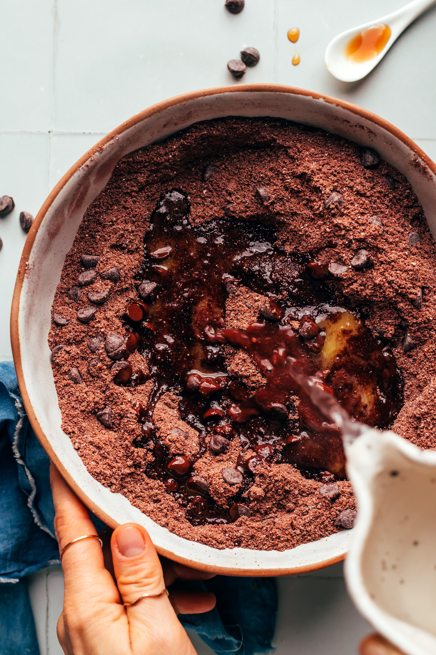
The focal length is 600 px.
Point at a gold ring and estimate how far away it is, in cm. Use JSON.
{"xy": [146, 596], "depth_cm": 27.2}
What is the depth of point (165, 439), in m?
0.307
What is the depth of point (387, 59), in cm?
33.1
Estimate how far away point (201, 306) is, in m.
0.320
